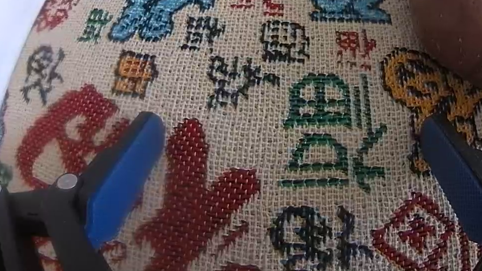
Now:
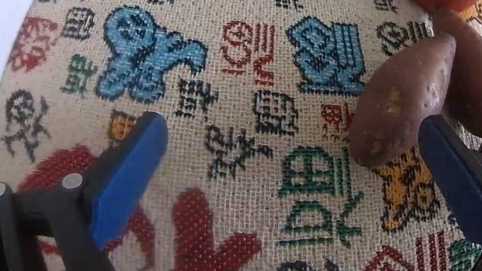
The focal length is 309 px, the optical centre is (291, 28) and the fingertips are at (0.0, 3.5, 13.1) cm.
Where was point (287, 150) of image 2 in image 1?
[295, 78]
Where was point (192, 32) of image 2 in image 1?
out of view
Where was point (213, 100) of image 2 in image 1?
[219, 32]
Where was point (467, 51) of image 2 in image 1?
out of view
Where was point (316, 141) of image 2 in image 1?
[330, 68]
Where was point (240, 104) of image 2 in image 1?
[247, 34]
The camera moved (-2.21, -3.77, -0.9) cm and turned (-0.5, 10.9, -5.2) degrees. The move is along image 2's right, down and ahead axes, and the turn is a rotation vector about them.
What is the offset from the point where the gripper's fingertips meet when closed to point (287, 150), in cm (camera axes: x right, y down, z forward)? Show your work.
Same point in image 1: (295, 78)
Lens distortion: too large to triangulate
Depth by eye ≈ 13.4 cm
Right of the camera ≈ -0.2 cm
Down from the camera ≈ 5.6 cm
Offset = (right, down, depth) - fingertips = (-0.2, 5.6, 13.4) - (0.0, 3.5, 13.1) = (-0.2, 2.1, 0.3) cm
Between the fingers? no
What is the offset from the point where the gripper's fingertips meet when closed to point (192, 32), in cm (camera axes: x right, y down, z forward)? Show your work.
Same point in image 1: out of view, so can't triangulate
Depth by eye ≈ 16.1 cm
Right of the camera ≈ -5.4 cm
Down from the camera ≈ 0.2 cm
Offset = (right, down, depth) - fingertips = (-5.4, 0.2, 16.1) - (0.0, 3.5, 13.1) = (-5.4, -3.3, 3.0) cm
Between the fingers? no
